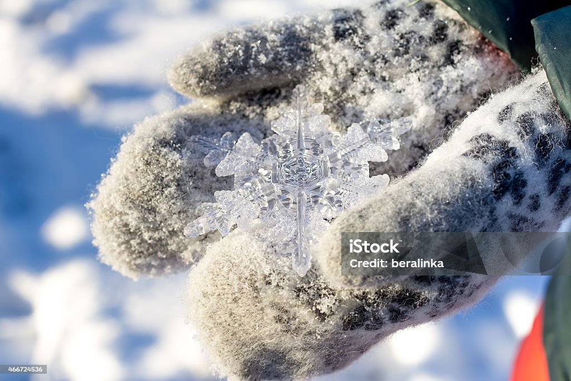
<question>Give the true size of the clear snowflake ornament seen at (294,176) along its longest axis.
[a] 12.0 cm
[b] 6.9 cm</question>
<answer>[a] 12.0 cm</answer>
